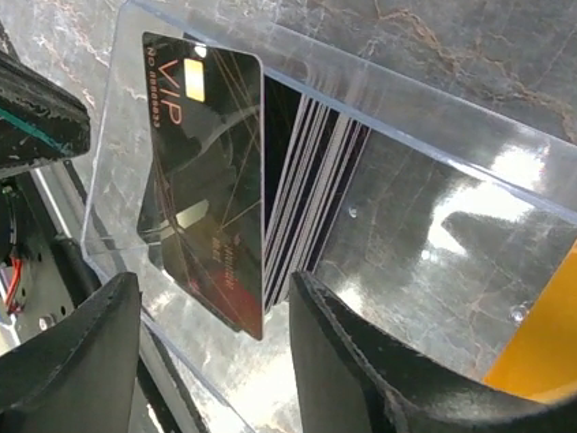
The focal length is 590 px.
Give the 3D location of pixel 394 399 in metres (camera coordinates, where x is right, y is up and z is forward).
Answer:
(0.012, -0.022, 0.072)

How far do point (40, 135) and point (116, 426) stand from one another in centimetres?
8.3

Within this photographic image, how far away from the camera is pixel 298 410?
9.22 inches

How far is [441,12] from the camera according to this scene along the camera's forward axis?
0.581 ft

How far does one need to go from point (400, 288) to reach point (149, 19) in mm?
171

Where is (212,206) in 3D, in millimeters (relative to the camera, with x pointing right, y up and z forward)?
(-23, 3, 174)

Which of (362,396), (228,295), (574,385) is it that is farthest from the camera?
(228,295)

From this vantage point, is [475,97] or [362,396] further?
[475,97]

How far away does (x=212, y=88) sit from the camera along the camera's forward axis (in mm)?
156

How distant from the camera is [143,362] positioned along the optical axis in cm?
31.2

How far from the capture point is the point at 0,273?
0.40 meters

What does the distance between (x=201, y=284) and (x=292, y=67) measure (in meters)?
0.09

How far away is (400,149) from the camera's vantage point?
0.625ft

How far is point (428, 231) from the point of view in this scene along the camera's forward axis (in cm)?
18.7

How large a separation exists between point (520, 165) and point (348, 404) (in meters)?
0.11

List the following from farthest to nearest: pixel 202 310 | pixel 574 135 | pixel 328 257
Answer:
pixel 202 310 > pixel 328 257 > pixel 574 135

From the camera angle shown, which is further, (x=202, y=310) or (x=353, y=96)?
(x=202, y=310)

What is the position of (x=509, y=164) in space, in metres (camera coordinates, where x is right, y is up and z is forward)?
(0.060, 0.014, 0.169)

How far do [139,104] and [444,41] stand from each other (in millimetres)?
159

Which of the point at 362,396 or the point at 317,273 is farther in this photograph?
the point at 317,273

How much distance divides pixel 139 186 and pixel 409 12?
16.3 cm

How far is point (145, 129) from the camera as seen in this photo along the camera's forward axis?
283 mm

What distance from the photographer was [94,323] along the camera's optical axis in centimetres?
10.1
